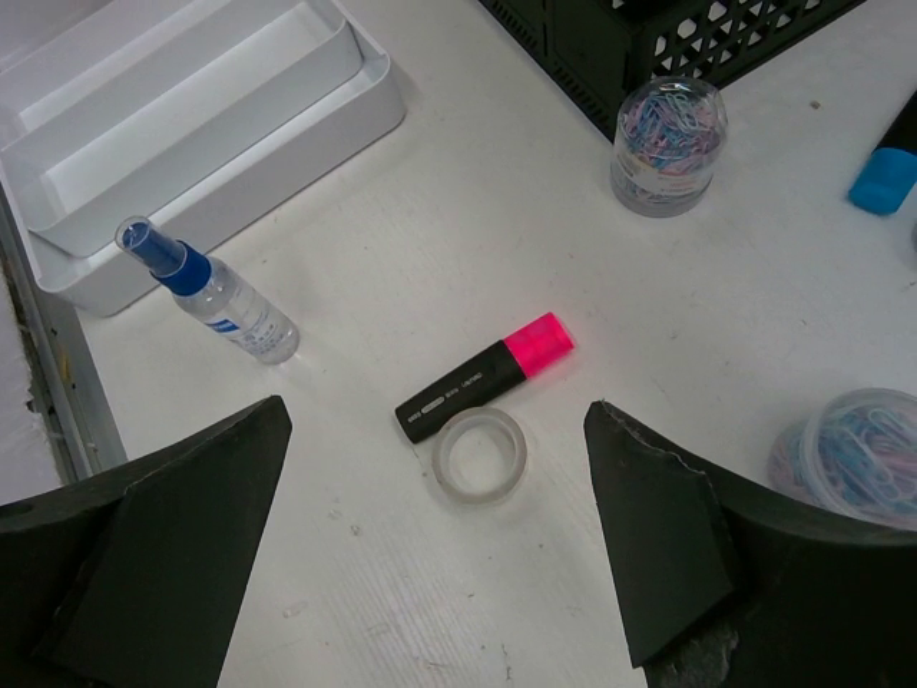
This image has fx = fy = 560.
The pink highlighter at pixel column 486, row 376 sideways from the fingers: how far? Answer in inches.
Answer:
For the pink highlighter at pixel column 486, row 376: 0.8 in to the right.
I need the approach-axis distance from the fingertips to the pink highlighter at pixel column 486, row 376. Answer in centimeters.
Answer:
The pink highlighter at pixel column 486, row 376 is 10.3 cm ahead.
